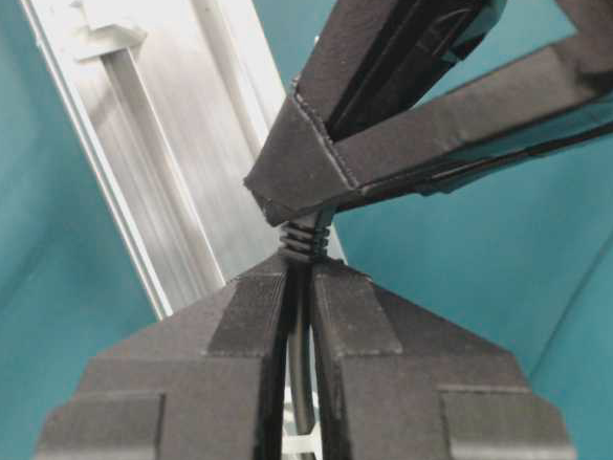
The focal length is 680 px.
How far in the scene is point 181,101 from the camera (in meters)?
0.194

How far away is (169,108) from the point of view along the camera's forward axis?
0.193 meters

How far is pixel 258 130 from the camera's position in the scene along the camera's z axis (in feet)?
0.670

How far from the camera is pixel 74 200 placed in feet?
0.690

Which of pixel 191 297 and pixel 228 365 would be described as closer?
pixel 228 365

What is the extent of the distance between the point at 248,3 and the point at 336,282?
0.357 ft

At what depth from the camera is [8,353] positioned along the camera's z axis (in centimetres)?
20.5

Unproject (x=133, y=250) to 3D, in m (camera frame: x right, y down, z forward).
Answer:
(-0.052, 0.006, 0.205)

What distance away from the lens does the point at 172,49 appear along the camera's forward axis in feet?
0.631

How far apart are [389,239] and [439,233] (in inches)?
0.89

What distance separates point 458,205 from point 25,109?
16.1 centimetres

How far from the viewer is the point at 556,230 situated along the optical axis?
29.0cm

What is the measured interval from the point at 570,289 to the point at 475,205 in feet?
0.206

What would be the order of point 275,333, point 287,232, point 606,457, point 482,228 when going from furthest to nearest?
point 606,457 > point 482,228 > point 287,232 > point 275,333

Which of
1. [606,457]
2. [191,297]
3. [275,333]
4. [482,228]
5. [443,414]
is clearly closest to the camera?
[443,414]

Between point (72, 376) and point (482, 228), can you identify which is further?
point (482, 228)

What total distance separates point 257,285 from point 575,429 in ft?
0.762

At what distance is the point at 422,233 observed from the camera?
264mm

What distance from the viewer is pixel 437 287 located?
0.879ft

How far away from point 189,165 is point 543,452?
14.0cm

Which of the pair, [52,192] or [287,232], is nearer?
[287,232]

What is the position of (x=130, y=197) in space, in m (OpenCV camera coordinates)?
(-0.049, -0.009, 0.189)

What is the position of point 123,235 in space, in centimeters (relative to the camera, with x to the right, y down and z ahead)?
(-5.6, 0.2, 20.7)
